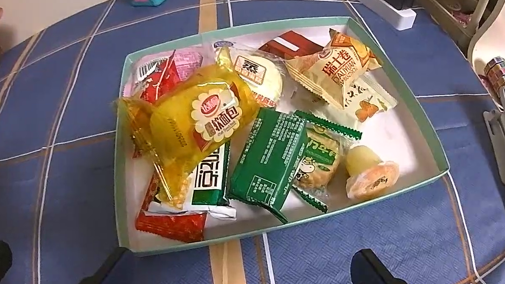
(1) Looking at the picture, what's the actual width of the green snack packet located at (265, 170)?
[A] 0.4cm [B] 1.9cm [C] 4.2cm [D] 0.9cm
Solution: [C]
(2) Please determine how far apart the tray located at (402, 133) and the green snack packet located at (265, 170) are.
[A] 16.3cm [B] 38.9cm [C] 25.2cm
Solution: [A]
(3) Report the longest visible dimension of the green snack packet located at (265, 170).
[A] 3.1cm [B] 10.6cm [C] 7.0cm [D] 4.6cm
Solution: [C]
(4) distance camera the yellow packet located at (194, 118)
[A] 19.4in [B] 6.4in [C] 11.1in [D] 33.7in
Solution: [B]
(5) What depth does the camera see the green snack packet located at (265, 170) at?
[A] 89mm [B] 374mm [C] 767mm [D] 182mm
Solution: [D]
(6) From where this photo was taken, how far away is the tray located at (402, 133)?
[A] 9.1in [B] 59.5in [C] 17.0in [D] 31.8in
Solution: [A]
